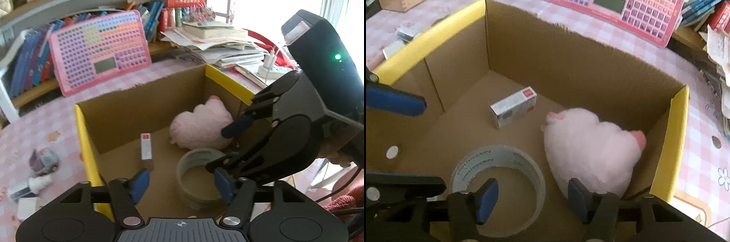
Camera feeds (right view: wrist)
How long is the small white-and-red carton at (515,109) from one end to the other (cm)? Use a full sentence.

The estimated length of the small white-and-red carton at (515,109) is 6 cm.

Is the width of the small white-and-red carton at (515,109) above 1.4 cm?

yes

